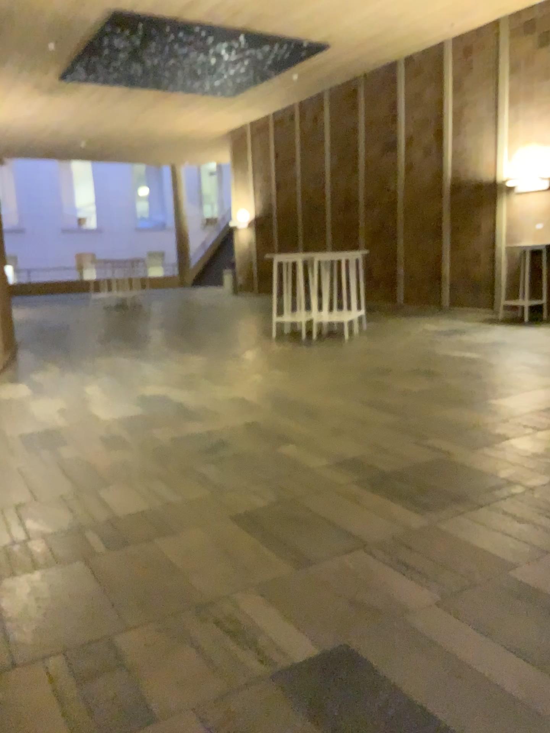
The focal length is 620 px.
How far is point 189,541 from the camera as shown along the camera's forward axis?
2.63 m

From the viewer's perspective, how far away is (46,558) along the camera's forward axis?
252cm

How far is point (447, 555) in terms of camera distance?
7.97 ft

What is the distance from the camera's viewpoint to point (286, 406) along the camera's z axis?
4777 mm

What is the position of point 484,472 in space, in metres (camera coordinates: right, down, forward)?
(1.12, 0.61, 3.27)

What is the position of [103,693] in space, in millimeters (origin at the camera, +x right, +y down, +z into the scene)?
(-479, 940, 1729)

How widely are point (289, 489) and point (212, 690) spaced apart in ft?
4.89

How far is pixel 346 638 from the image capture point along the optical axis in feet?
6.31

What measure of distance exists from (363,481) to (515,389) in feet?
7.16

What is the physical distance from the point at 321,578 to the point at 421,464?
4.40 ft

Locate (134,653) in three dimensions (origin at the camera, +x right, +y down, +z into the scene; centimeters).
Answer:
(-43, 91, 190)

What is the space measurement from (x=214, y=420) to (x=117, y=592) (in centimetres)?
229

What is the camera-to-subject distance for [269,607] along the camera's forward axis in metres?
2.12

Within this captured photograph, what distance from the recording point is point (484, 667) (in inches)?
69.3

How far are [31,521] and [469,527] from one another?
6.56ft

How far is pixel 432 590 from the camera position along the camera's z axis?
219 cm

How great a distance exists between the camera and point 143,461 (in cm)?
370

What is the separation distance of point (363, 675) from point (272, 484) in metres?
1.56
